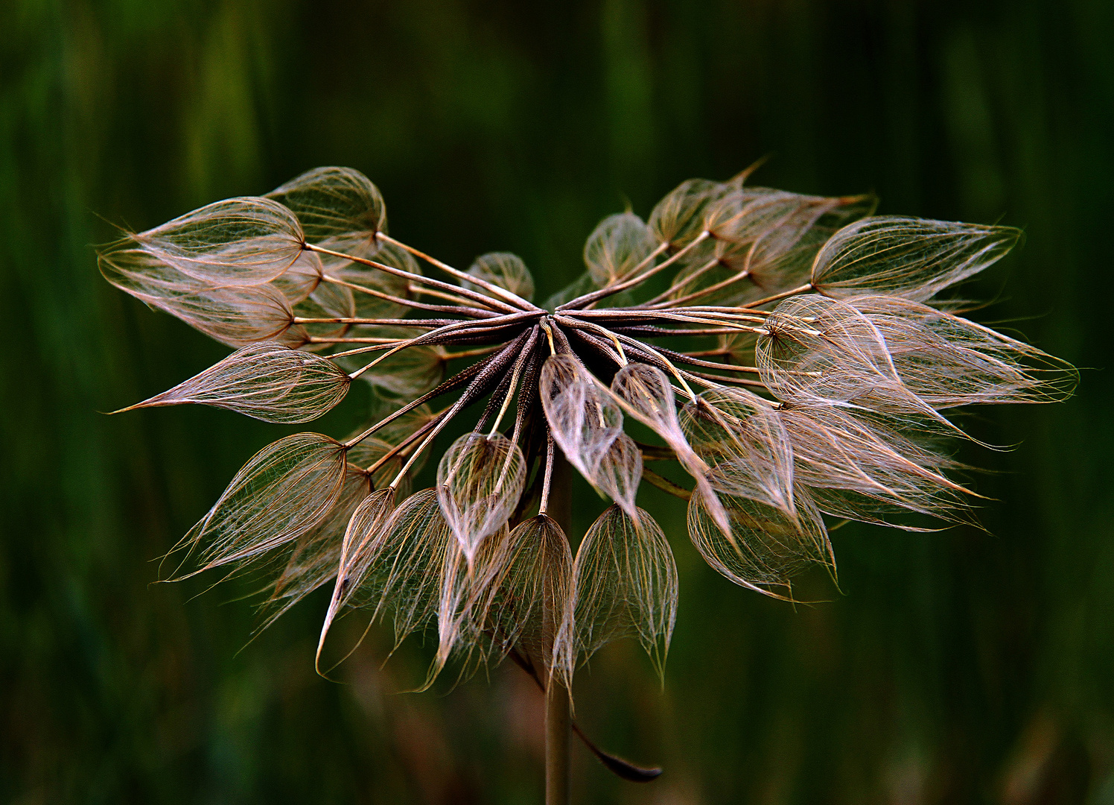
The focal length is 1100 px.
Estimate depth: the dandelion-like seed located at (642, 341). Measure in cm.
About 8.5 centimetres
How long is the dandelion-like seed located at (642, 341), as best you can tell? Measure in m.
About 0.067 metres
